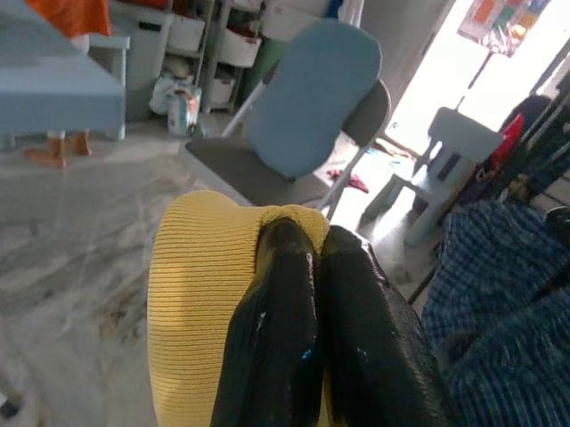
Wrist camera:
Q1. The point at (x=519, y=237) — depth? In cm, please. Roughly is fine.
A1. Depth: 56 cm.

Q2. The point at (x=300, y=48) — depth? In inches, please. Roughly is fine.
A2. The depth is 39 in.

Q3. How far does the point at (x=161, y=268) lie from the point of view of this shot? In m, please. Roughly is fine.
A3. Depth: 0.10 m.

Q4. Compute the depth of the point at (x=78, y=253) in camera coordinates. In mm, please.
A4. Close to 1043 mm.

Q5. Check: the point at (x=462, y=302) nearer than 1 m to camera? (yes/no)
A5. Yes.

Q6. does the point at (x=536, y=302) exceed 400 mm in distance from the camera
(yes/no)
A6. Yes.

